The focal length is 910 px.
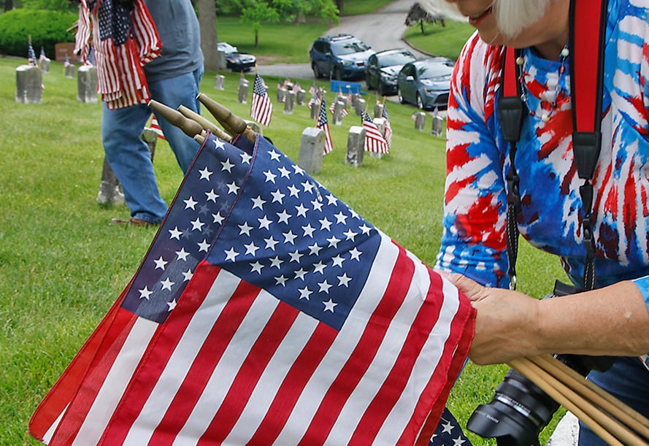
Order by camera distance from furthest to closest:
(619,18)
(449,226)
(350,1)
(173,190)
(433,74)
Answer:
(350,1)
(433,74)
(173,190)
(449,226)
(619,18)

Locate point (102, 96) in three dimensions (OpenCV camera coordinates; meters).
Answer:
(-1.52, -0.87, 6.30)

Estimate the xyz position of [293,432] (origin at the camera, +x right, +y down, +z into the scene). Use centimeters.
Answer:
(-6, 44, 193)

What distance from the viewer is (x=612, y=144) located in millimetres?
1778

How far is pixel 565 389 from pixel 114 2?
15.9ft

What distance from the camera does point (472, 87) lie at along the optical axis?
2.10 metres

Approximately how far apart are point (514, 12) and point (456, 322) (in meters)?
0.64

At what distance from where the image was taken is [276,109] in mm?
23313

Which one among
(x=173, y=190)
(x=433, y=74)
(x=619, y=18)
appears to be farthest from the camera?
(x=433, y=74)

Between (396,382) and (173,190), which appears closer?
(396,382)

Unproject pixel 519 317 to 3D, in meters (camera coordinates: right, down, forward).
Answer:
(0.40, 0.19, 1.88)

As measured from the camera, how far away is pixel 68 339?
4.32 meters

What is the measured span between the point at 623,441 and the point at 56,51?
2960cm

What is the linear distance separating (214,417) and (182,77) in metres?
4.63

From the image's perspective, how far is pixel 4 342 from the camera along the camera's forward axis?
4.29 metres

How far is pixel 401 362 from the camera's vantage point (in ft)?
6.31

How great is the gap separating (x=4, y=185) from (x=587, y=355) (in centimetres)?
691

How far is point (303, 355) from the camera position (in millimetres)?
1911

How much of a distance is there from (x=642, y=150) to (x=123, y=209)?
6.12 meters

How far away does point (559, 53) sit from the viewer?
1856 millimetres

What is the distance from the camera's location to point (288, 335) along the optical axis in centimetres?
190

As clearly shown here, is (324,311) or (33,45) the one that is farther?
(33,45)

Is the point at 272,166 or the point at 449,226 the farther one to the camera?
the point at 449,226
